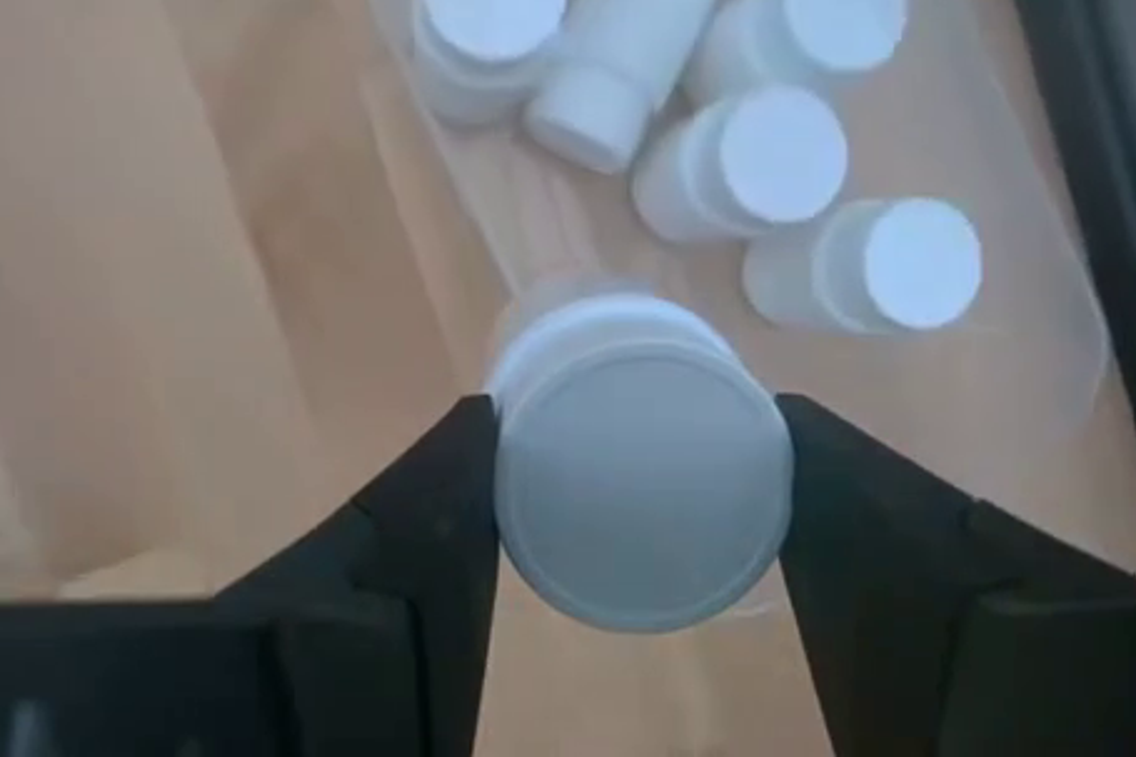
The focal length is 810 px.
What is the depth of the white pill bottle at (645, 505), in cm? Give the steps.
Actual span: about 4.0 cm
Edge pixels: (632, 294), (653, 633)
Apparent span = sqrt((653 - 632)^2 + (633 - 294)^2) = 340 px
Distance = focal length * actual span / apparent span = 810 * 4.0 / 340 = 9.5 cm
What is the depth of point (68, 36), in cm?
25.0
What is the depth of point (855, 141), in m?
0.297
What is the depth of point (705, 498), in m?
0.093
